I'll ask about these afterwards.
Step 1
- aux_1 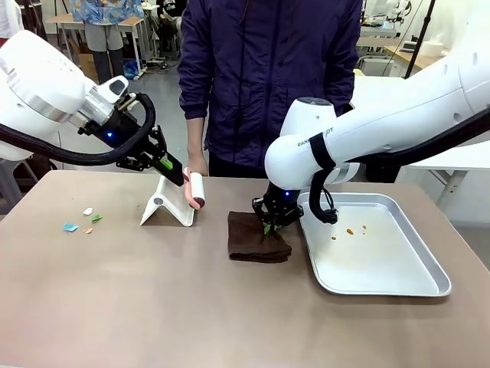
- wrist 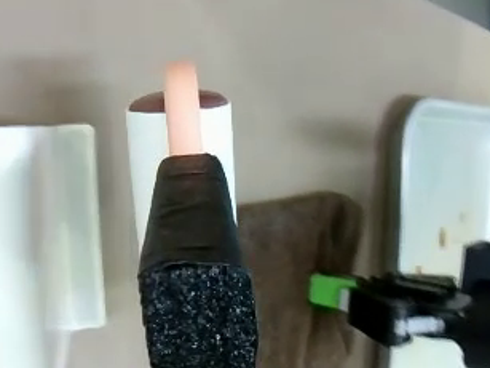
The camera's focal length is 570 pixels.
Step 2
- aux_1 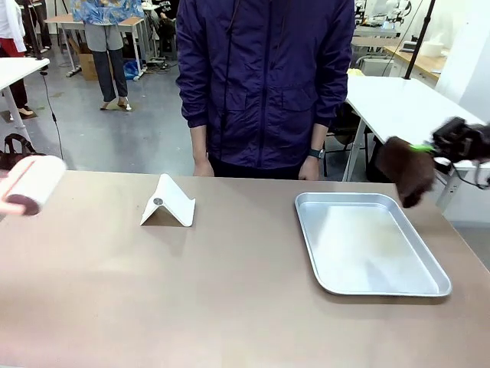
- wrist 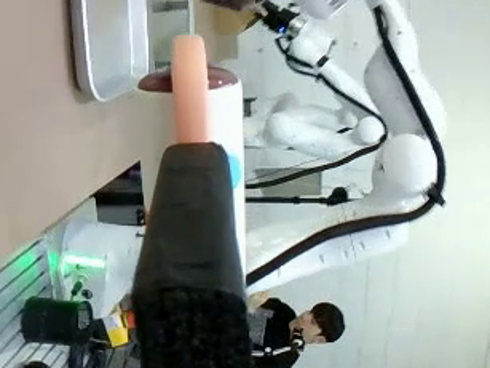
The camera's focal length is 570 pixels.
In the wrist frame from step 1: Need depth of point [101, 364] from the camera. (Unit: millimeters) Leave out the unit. 309
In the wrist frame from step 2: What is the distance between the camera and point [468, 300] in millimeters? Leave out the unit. 4172
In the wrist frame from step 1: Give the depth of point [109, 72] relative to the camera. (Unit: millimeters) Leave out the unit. 302
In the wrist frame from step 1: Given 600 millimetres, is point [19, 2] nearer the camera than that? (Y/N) Y
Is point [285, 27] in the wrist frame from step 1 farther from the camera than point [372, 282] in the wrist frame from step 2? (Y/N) N
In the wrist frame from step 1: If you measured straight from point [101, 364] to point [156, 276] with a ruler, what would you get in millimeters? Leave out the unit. 240
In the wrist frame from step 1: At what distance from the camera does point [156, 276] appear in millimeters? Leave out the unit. 95
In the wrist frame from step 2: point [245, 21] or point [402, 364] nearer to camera point [245, 21]
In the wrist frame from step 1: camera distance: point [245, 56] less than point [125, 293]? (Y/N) N
